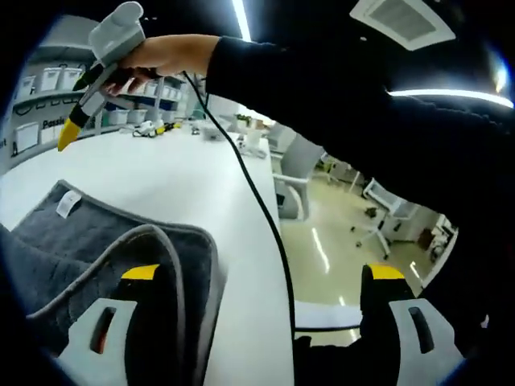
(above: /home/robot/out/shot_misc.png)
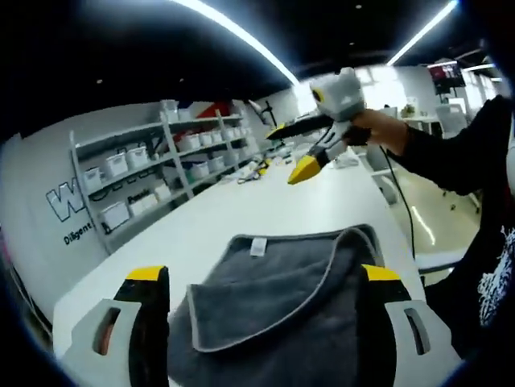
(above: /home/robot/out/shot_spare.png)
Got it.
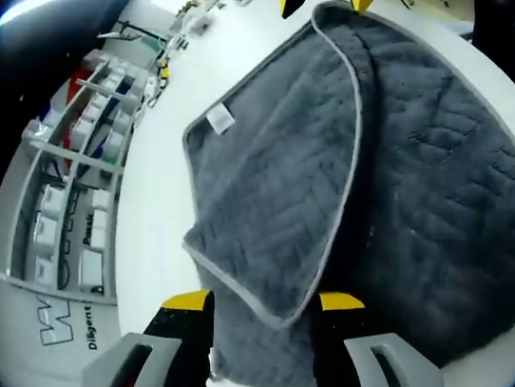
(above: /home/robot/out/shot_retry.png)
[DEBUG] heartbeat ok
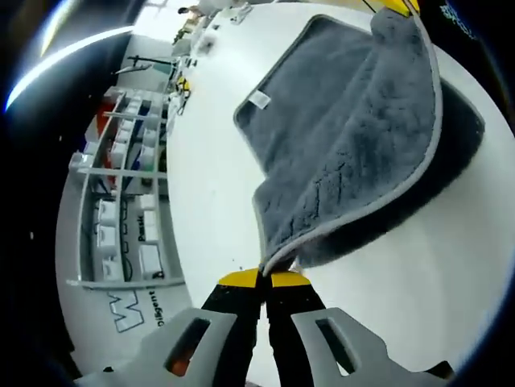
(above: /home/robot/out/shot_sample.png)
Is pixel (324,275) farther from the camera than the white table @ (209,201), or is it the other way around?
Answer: The white table @ (209,201).
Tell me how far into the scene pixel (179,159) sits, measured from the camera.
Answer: Roughly 32.7 in.
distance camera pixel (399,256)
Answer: Roughly 5.8 in.
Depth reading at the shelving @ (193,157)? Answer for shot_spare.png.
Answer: Roughly 136.9 in.
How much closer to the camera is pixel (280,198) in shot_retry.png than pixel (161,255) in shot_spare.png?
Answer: 13.4 in.
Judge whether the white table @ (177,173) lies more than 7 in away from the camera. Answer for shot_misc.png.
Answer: Yes.
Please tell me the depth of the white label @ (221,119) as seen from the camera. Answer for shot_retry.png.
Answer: Roughly 10.6 in.
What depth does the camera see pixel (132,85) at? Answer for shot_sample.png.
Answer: Roughly 128.8 in.
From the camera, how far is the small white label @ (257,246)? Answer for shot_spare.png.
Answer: Roughly 14.6 in.
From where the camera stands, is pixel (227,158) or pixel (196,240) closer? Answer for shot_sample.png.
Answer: Pixel (227,158).
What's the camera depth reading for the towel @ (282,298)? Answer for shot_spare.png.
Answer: Roughly 8.5 in.
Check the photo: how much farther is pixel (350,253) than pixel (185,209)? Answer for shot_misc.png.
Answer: Roughly 48.2 in.
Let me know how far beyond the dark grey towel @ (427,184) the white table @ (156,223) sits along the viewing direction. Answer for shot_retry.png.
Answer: Roughly 11.9 in.
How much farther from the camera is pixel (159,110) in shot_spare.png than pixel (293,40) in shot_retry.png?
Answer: 79.9 in.
